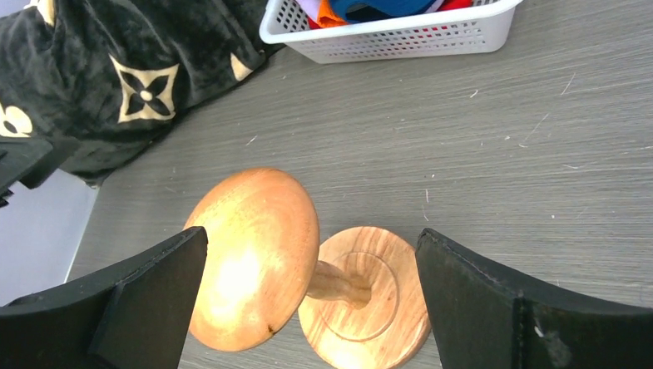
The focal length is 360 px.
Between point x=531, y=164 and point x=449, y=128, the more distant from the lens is point x=449, y=128.
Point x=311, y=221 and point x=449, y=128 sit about 279mm from each other.
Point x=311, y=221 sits 217mm from the camera.
